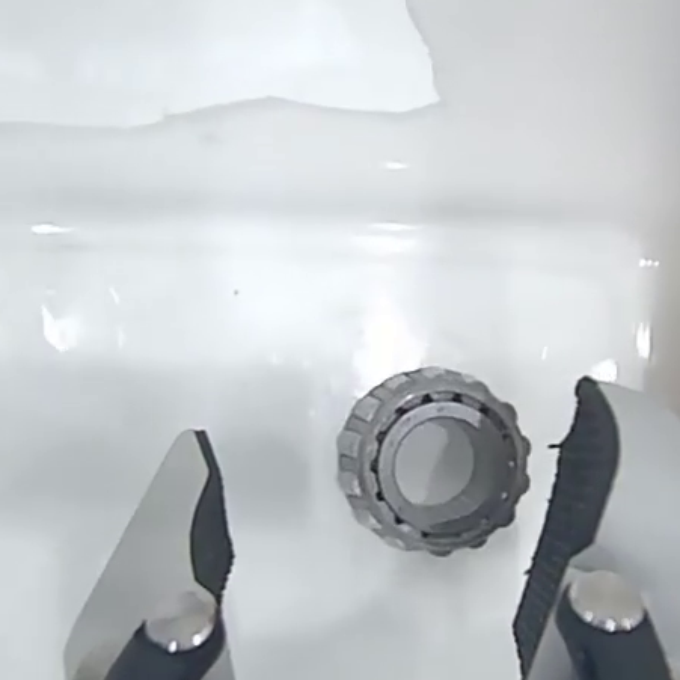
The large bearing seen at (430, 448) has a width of 4 cm.
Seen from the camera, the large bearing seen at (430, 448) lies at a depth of 14 cm.
